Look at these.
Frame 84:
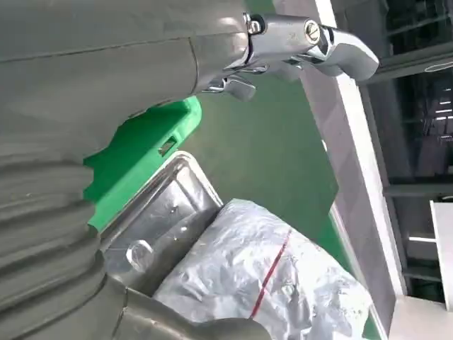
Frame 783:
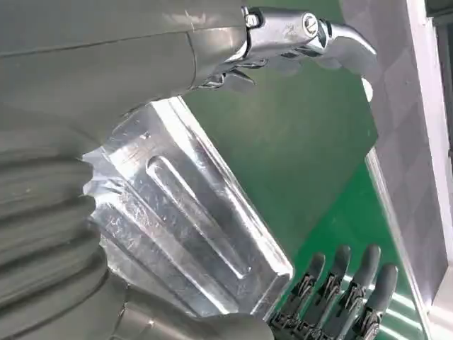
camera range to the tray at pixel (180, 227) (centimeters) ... 30.7
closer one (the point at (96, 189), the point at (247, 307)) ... point at (96, 189)
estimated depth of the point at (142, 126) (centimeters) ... 27.6
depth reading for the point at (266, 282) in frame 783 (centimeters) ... 36.3
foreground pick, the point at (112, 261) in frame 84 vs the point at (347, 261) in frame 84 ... point at (112, 261) in frame 84
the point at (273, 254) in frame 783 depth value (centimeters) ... 36.1
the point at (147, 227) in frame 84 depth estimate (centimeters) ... 28.3
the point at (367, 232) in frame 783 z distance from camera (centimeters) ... 78.5
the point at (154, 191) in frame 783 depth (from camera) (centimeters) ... 29.0
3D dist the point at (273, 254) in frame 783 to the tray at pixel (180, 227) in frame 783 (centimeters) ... 12.4
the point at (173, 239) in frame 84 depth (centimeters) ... 30.4
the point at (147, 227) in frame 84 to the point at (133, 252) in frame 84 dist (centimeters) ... 2.4
